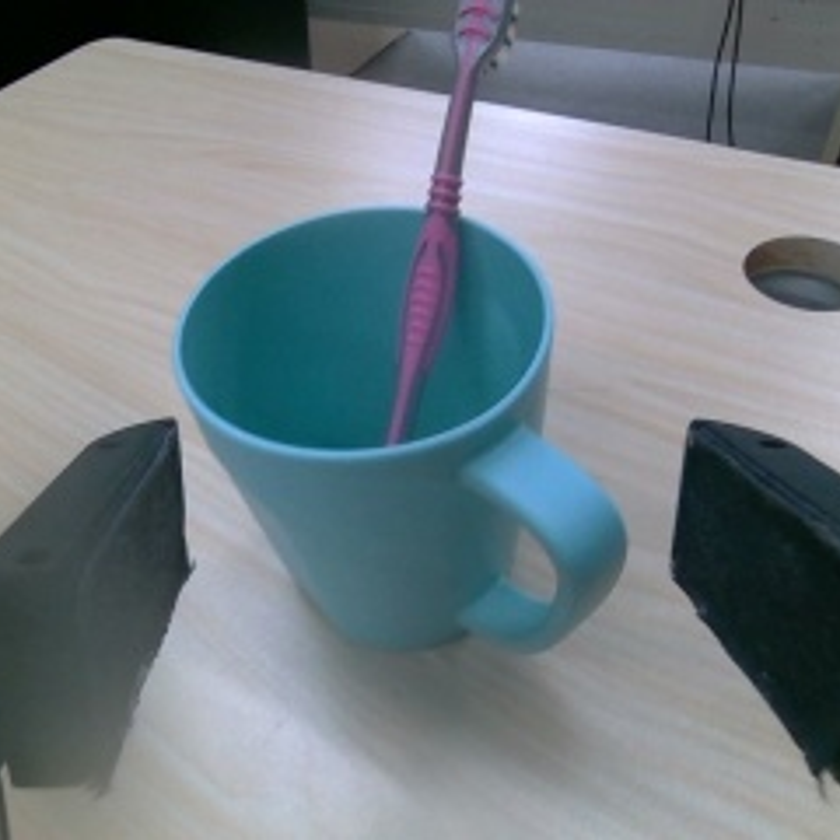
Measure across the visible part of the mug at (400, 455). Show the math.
True span ~ 12.1 cm
Endpoints: (325, 218), (458, 635)
Span in the image = sqrt((458 - 325)**2 + (635 - 218)**2) = 438 px
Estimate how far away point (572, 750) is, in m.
0.199
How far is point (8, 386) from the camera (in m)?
0.334
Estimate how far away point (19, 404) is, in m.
0.324
